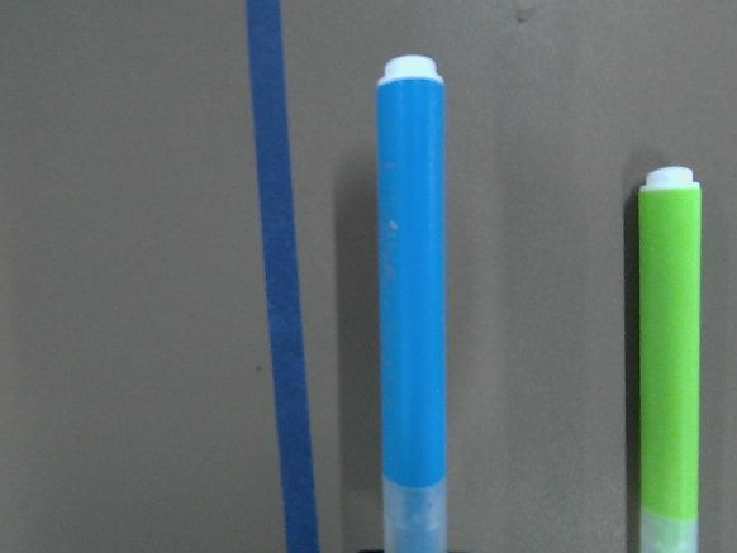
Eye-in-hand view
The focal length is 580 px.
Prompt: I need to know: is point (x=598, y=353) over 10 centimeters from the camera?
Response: yes

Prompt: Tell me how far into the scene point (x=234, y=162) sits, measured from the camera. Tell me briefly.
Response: Approximately 17.2 centimeters.

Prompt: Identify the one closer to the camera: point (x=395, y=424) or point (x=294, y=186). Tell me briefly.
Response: Point (x=395, y=424) is nearer the lens.

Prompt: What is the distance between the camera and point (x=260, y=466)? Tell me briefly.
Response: It's 17.9 centimeters away.

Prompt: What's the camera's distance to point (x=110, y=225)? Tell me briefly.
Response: Close to 17.3 centimeters.

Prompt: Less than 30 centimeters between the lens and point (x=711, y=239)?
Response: yes

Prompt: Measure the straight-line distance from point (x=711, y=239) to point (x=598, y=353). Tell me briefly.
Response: They're about 4.7 centimeters apart.

